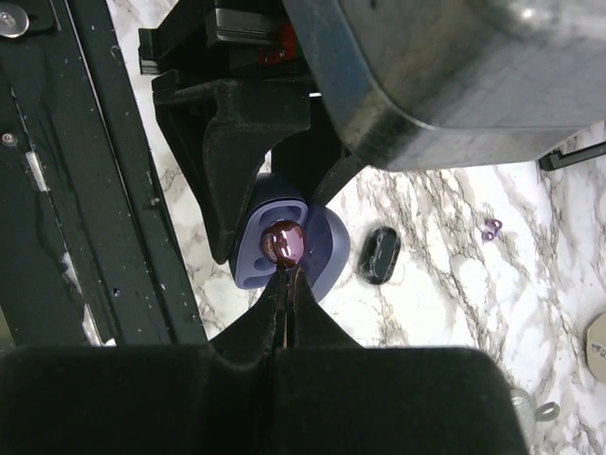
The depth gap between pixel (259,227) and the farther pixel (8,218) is 168 millimeters.
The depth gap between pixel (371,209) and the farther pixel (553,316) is 92 millimeters.
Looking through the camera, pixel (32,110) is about 326 millimeters away.
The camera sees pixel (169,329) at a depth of 369 millimeters.
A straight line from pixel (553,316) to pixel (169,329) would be 512 millimeters long.
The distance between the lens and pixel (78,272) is 341 millimeters.
